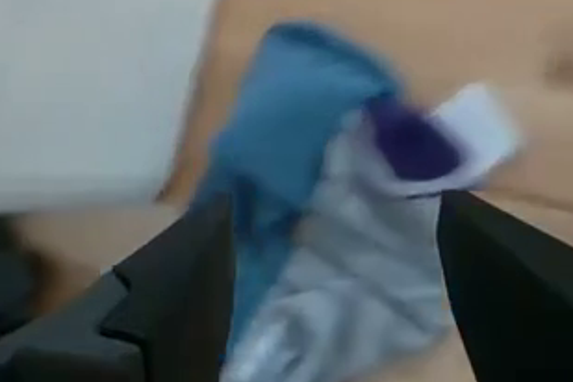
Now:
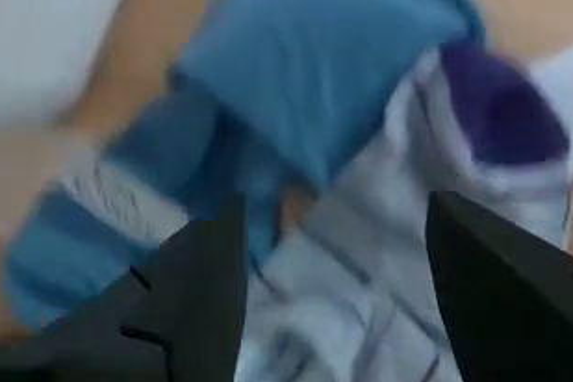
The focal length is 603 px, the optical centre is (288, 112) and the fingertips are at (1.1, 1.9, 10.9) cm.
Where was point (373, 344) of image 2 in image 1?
[353, 317]
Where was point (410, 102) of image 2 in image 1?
[348, 147]
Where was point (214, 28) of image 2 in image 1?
[233, 122]
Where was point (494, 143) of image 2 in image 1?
[406, 164]
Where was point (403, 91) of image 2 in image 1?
[342, 140]
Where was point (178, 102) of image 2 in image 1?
[216, 172]
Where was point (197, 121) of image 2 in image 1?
[227, 182]
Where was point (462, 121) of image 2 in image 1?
[386, 154]
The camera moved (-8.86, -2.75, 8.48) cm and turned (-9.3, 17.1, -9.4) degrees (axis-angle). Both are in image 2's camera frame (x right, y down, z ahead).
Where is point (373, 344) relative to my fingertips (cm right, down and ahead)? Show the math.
Same point in image 1: (353, 317)
Lens distortion: small
With the camera's turn undone = (353, 317) rotated by (9.3, -17.1, 9.4) degrees = (147, 208)
Disparity in x = 147 - 373 = -226 px
Pixels from centre = 147 - 288 = -141 px
Depth = (focal length * move right - pixels from centre * move ahead) / disparity = (603 * (-8.86) - (-141) * 8.48) / (-226) = (-5342.58 - (-1195.68)) / (-226) = -4146.9 / (-226) = 18.3 cm
Right of the camera = (x - centre x) * depth / focal length = (373 - 288) * 18.3 / 603 = 2.6 cm
Down from the camera = (y - centre y) * depth / focal length = (344 - 112) * 18.3 / 603 = 7.0 cm
Offset = (right, down, depth) - fingertips = (2.6, 7.0, 18.3) - (1.1, 1.9, 10.9) = (1.5, 5.1, 7.4) cm
Between the fingers? no
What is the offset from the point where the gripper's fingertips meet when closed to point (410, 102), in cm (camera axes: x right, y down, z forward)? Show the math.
Same point in image 1: (348, 147)
Lens distortion: small
With the camera's turn undone = (348, 147) rotated by (9.3, -17.1, 9.4) degrees = (168, 43)
Disparity in x = 168 - 410 = -242 px
Pixels from centre = 168 - 288 = -120 px
Depth = (focal length * move right - pixels from centre * move ahead) / disparity = (603 * (-8.86) - (-120) * 8.48) / (-242) = (-5342.58 - (-1017.6)) / (-242) = -4324.98 / (-242) = 17.9 cm
Right of the camera = (x - centre x) * depth / focal length = (410 - 288) * 17.9 / 603 = 3.6 cm
Down from the camera = (y - centre y) * depth / focal length = (102 - 112) * 17.9 / 603 = -0.3 cm
Offset = (right, down, depth) - fingertips = (3.6, -0.3, 17.9) - (1.1, 1.9, 10.9) = (2.5, -2.2, 7.0) cm
Between the fingers? no
